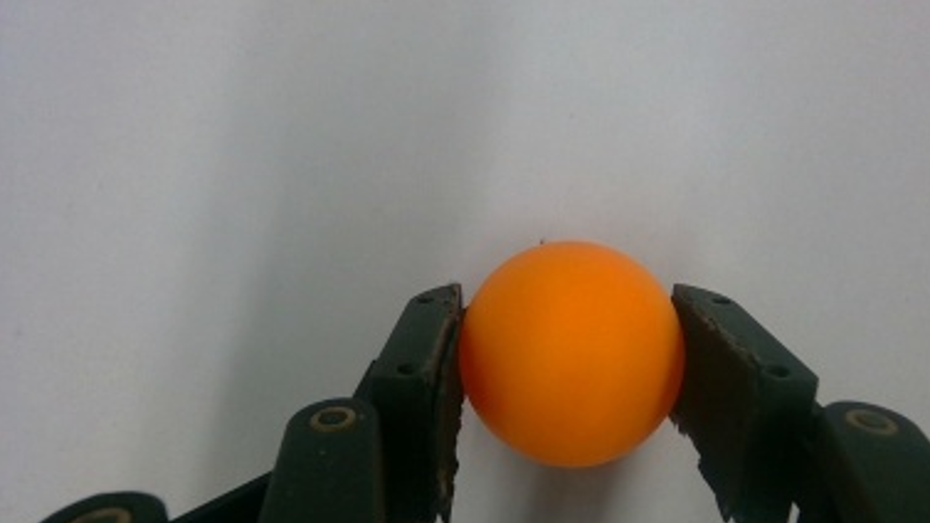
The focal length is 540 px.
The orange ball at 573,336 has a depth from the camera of 3 in.
